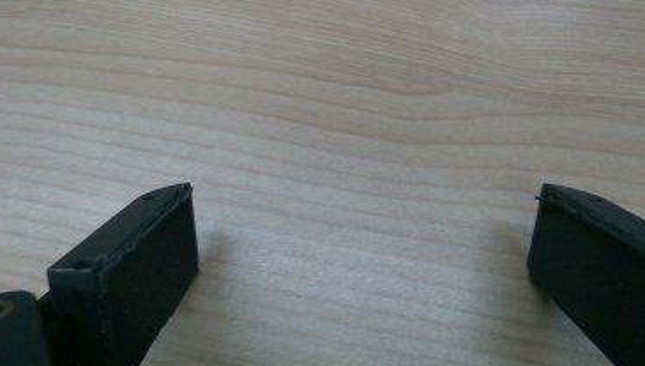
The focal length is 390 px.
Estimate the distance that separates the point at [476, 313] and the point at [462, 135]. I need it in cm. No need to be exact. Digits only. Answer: 5
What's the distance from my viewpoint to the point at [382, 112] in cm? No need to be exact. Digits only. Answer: 12
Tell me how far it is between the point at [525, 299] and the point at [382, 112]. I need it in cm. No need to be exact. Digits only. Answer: 7
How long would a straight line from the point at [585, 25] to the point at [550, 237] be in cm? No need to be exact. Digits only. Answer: 10
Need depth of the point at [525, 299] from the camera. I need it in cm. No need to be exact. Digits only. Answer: 10
